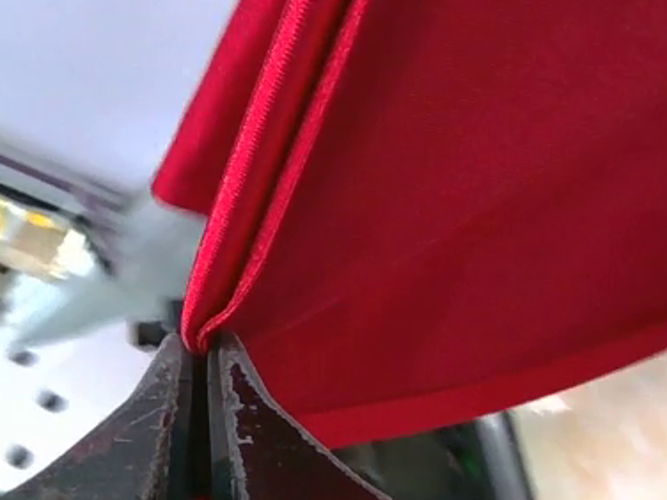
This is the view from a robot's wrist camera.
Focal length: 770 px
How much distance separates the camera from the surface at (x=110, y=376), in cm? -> About 23.9 cm.
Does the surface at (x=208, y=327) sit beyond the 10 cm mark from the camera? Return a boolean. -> True
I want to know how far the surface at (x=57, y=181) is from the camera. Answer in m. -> Depth: 0.591 m.
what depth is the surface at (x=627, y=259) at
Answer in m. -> 0.214 m from the camera.
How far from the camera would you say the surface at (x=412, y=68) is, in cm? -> About 15.3 cm from the camera.
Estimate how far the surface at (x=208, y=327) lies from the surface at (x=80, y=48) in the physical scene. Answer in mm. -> I get 412 mm.
